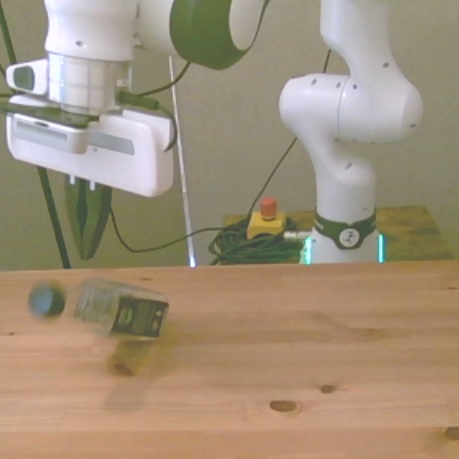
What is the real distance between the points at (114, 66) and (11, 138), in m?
0.165
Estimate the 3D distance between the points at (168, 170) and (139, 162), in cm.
3.0
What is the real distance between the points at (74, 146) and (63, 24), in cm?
12.1
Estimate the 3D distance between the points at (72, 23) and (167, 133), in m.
0.129
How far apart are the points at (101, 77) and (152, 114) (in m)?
0.058
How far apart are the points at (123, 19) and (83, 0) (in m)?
0.041
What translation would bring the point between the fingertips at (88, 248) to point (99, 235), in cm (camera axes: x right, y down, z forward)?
1.5, -1.4, -0.8
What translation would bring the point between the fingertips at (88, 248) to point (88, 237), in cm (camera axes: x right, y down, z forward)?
0.6, -1.1, -2.1
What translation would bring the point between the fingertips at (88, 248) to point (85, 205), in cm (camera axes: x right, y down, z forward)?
0.6, -4.4, -3.7
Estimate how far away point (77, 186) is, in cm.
68.3
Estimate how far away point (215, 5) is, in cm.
58.4
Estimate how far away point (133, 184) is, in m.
0.641
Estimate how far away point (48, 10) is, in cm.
58.3
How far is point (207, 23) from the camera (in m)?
0.590
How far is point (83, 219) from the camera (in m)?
0.698
